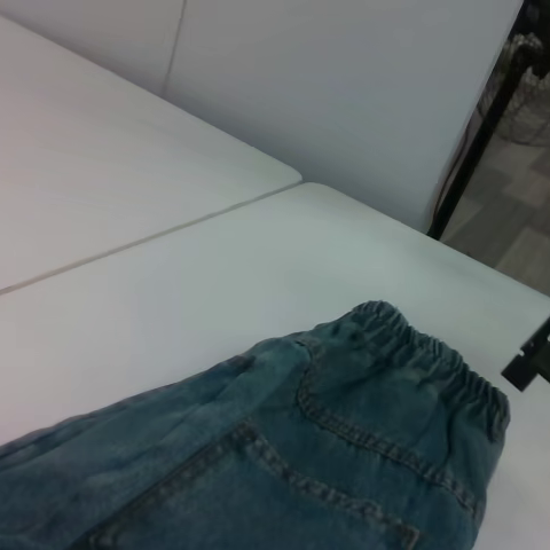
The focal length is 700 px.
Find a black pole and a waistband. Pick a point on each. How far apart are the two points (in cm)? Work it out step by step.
Black pole: pixel (480, 144), depth ≈ 174.7 cm
Waistband: pixel (418, 354), depth ≈ 50.6 cm
Offset across the image ≈ 51.1 cm
Depth offset = 174.7 - 50.6 = 124.1 cm
Straight-line distance = sqrt(offset across the image^2 + depth offset^2) = sqrt(51.1^2 + 124.1^2) = 134.2 cm
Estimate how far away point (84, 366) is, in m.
0.418
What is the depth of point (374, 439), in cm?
41.5
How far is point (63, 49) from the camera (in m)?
0.965
